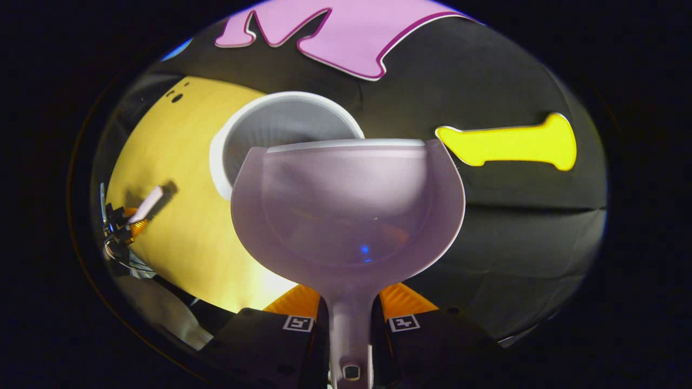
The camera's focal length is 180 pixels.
* **Euclidean distance the surface at column 474, row 280 to the lilac dustpan near column 348, row 206:** 759 mm
* **d(the bin near column 270, row 124, the surface at column 255, row 283):** 445 mm
* **nearer the camera, the bin near column 270, row 124 or the lilac dustpan near column 348, row 206:** The lilac dustpan
* **camera distance difference the surface at column 314, row 121 vs the surface at column 441, row 151:** 122 mm
* **camera range to the surface at column 255, row 283:** 375 mm
